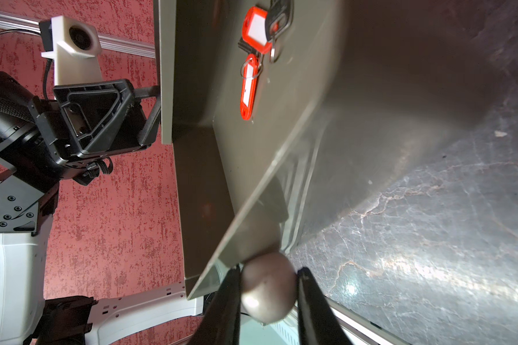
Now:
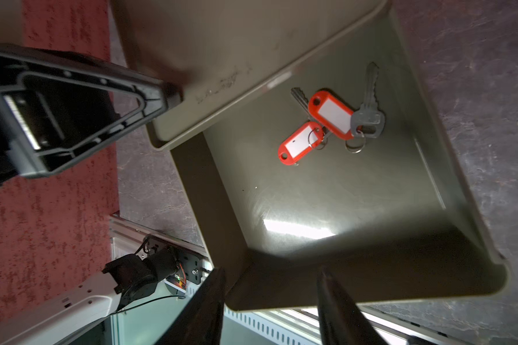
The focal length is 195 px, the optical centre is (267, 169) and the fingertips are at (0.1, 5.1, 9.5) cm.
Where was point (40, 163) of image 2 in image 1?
[79, 145]
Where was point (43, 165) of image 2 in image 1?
[80, 145]
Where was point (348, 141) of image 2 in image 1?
[271, 53]
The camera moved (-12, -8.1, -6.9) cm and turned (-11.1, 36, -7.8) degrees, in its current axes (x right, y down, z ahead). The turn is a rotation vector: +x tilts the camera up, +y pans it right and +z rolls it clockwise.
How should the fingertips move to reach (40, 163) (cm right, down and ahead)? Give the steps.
In image 1: (79, 145)
Lens distortion: small
Without the rotation = (79, 145) rotated by (11.1, -36, 7.8) degrees = (-1011, -224)
Disparity in x = -1011 - 40 = -1051 px
Pixels from centre = -1011 - 267 = -1278 px
Depth = (focal length * move right - pixels from centre * move ahead) / disparity = (195 * (-12) - (-1278) * (-6.9)) / (-1051) = (-2340 - 8818.2) / (-1051) = -11158.2 / (-1051) = 10.6 cm
Right of the camera = (x - centre x) * depth / focal length = (40 - 267) * 10.6 / 195 = -12.3 cm
Down from the camera = (y - centre y) * depth / focal length = (163 - 169) * 10.6 / 195 = -0.3 cm
From the fingertips = (right, down, depth) - fingertips = (-12.3, -0.3, 10.6) - (0.1, 5.1, 9.5) = (-12.4, -5.4, 1.1) cm
If I closed now, would that point be between the fingertips? no
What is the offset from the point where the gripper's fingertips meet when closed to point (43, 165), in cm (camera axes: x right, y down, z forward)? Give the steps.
In image 1: (80, 145)
Lens distortion: small
Without the rotation = (80, 145) rotated by (11.1, -36, 7.8) degrees = (-988, -218)
Disparity in x = -988 - 43 = -1031 px
Pixels from centre = -988 - 267 = -1255 px
Depth = (focal length * move right - pixels from centre * move ahead) / disparity = (195 * (-12) - (-1255) * (-6.9)) / (-1031) = (-2340 - 8659.5) / (-1031) = -10999.5 / (-1031) = 10.7 cm
Right of the camera = (x - centre x) * depth / focal length = (43 - 267) * 10.7 / 195 = -12.3 cm
Down from the camera = (y - centre y) * depth / focal length = (165 - 169) * 10.7 / 195 = -0.2 cm
From the fingertips = (right, down, depth) - fingertips = (-12.3, -0.2, 10.7) - (0.1, 5.1, 9.5) = (-12.4, -5.3, 1.2) cm
If I closed now, would that point be between the fingertips? no
